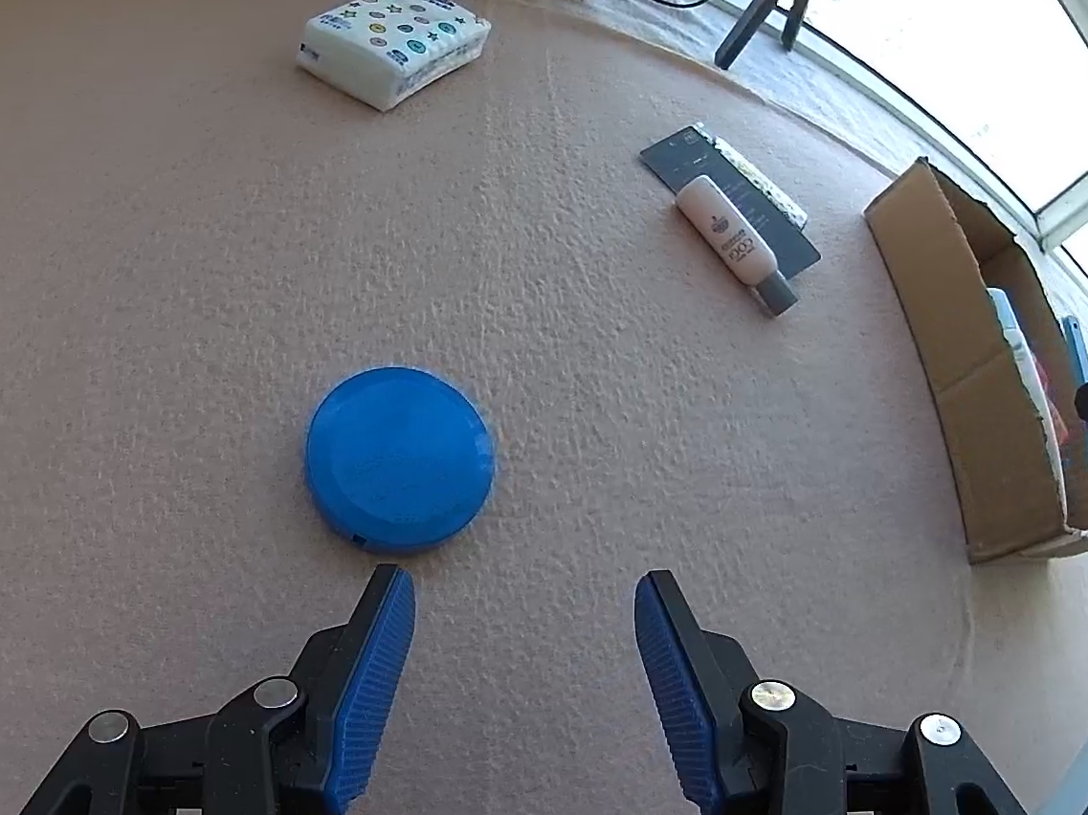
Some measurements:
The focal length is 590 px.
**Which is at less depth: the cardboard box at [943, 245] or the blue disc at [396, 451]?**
The blue disc.

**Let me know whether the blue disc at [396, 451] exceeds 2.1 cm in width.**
Yes.

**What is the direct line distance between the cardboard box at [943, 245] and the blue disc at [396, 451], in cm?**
33.4 cm.

